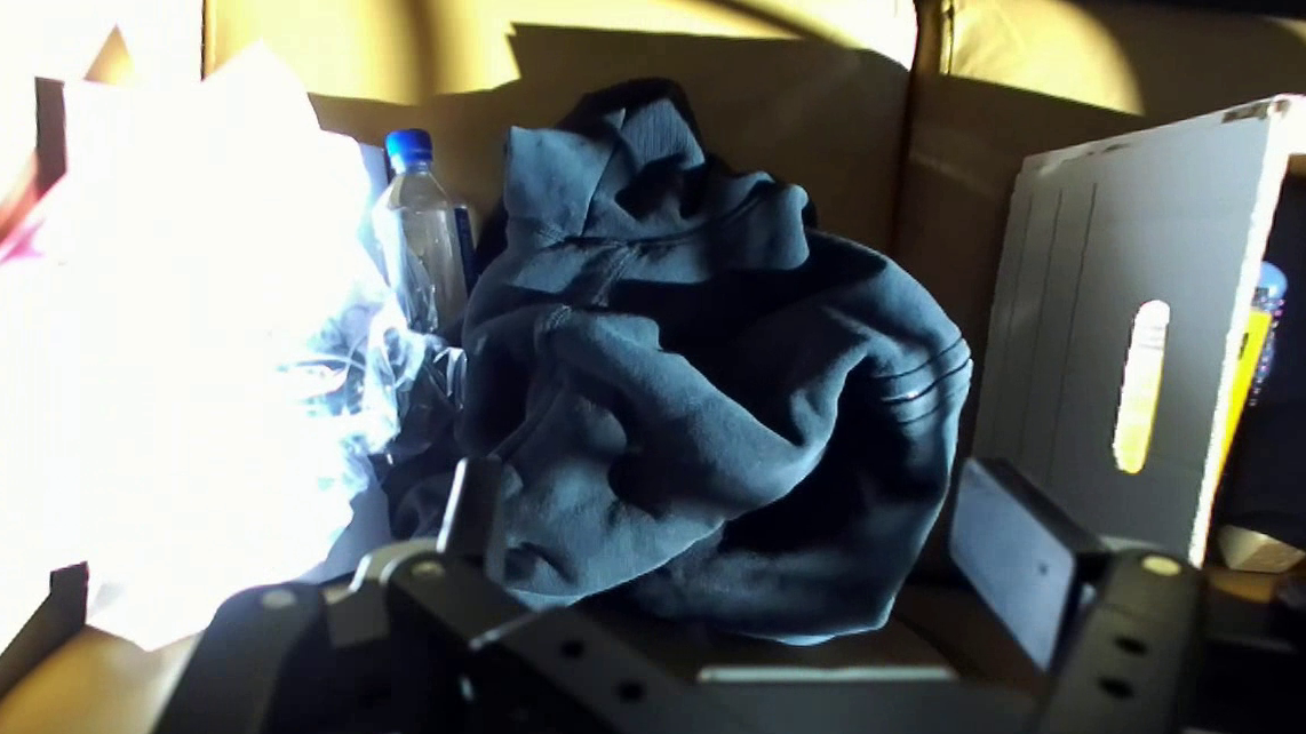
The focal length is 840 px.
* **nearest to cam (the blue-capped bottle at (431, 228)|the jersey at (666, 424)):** The jersey
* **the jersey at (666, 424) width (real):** 31 cm
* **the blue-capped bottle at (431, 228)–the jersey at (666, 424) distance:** 25 cm
